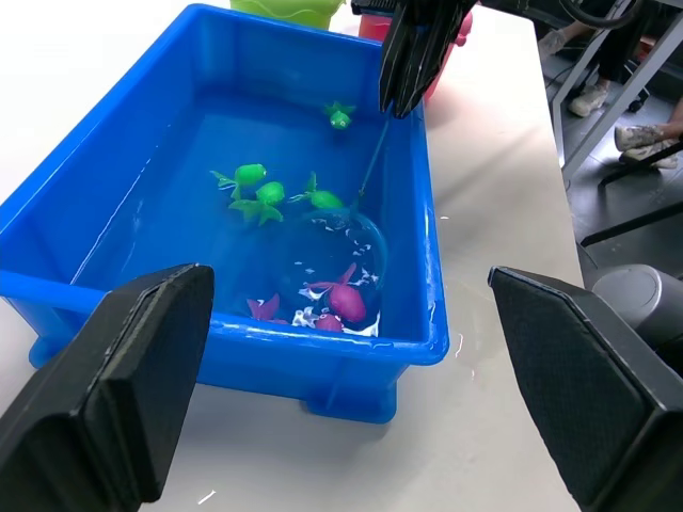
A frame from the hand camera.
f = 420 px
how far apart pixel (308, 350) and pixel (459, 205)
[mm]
232 mm

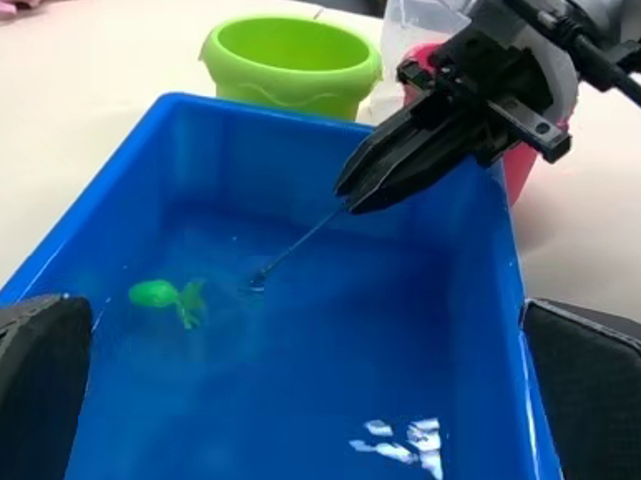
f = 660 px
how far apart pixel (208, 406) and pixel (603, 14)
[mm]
253 mm

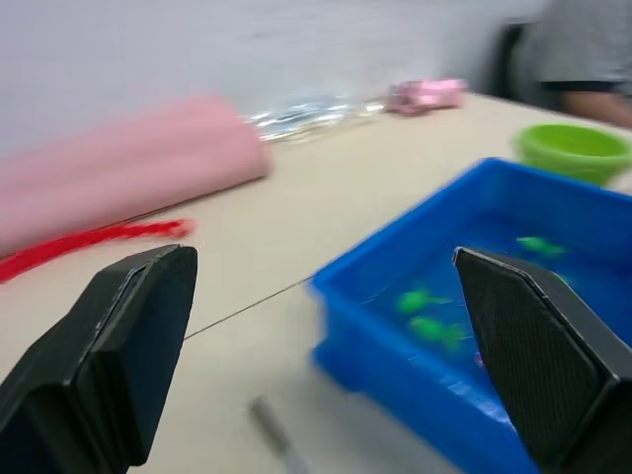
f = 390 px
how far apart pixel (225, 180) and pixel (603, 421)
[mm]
501 mm

